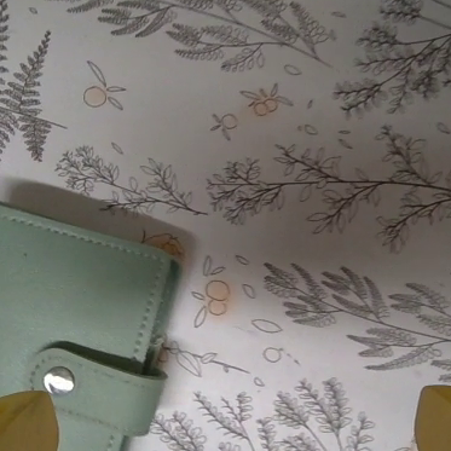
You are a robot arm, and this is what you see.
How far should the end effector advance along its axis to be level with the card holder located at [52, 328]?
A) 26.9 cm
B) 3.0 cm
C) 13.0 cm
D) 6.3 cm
D
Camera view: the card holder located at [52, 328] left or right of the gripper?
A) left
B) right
A
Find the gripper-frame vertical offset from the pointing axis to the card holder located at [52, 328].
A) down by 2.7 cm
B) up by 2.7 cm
A
